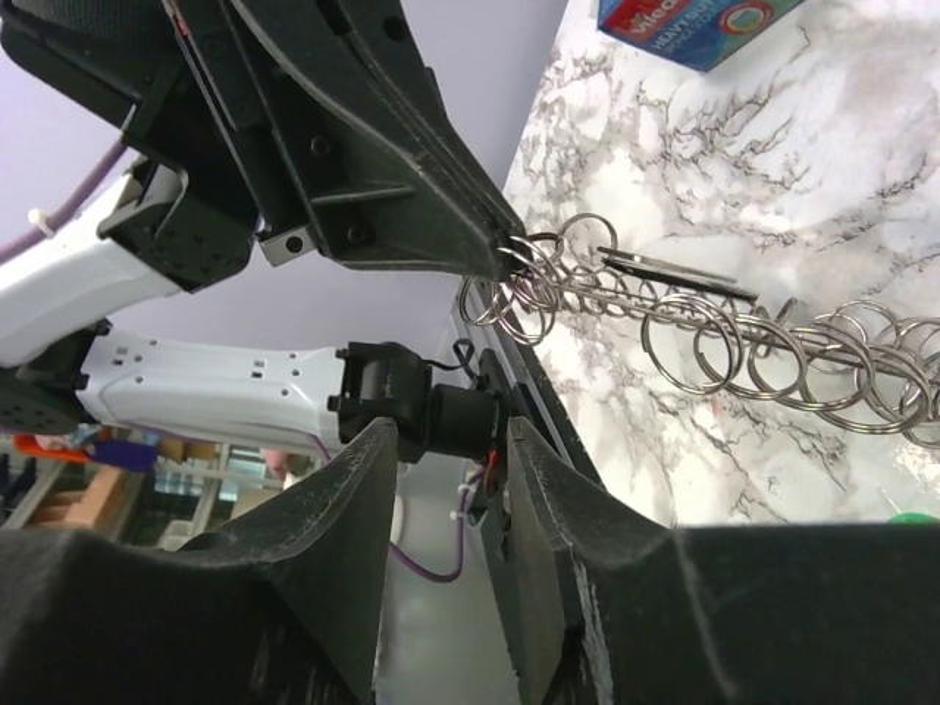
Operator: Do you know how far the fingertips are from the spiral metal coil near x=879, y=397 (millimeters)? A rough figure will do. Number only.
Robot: 149
